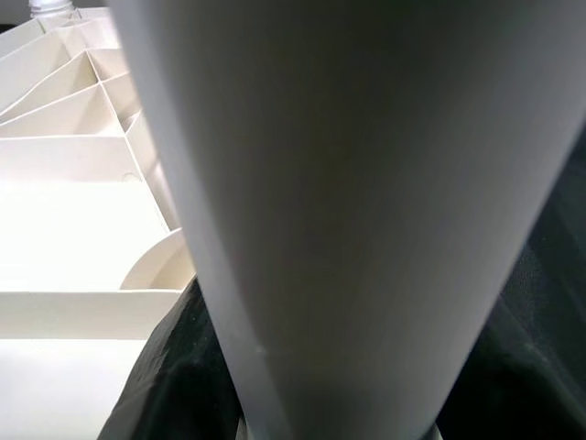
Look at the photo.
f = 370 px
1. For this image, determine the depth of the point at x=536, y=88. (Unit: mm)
about 40 millimetres
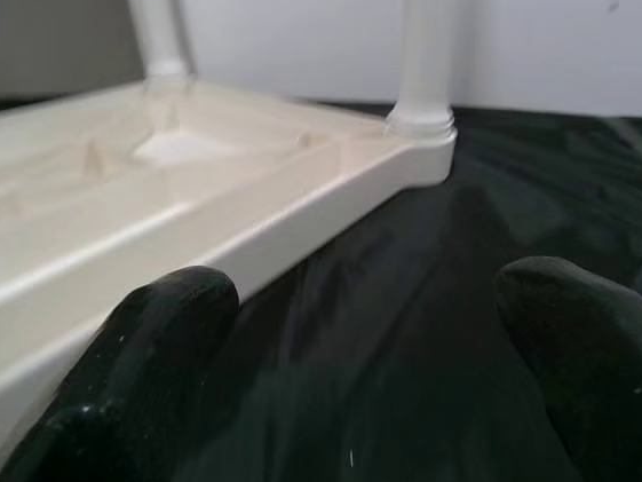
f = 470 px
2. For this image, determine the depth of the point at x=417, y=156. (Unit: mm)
about 313 millimetres
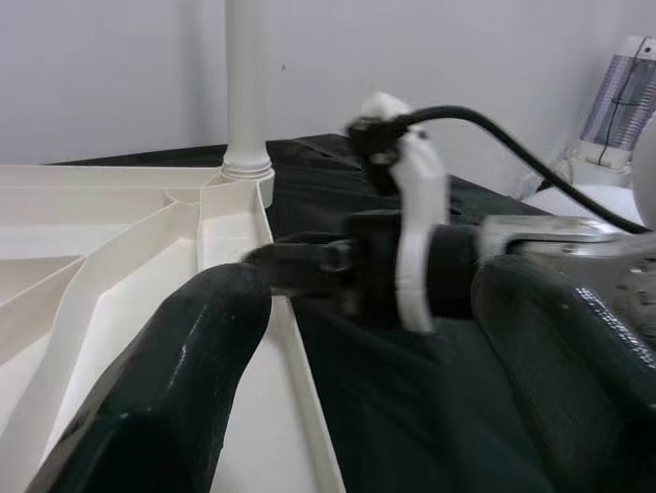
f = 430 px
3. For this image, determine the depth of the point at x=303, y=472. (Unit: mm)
about 161 millimetres
